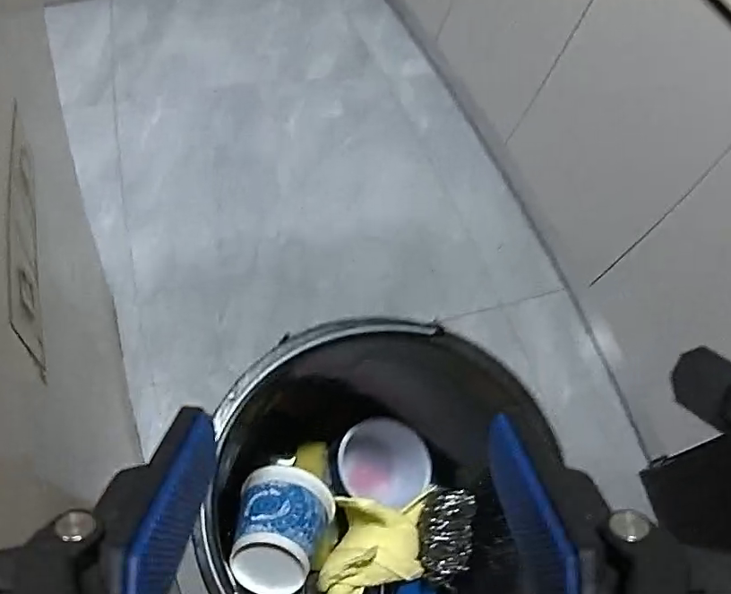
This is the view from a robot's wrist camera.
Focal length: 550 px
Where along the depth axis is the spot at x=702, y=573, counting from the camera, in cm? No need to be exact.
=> 7
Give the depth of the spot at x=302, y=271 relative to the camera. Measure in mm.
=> 1176
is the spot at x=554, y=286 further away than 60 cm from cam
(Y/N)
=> Y.
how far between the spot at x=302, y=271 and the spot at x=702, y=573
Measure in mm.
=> 1127
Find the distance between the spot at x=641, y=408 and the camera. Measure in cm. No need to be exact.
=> 117
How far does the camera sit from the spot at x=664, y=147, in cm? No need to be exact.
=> 95
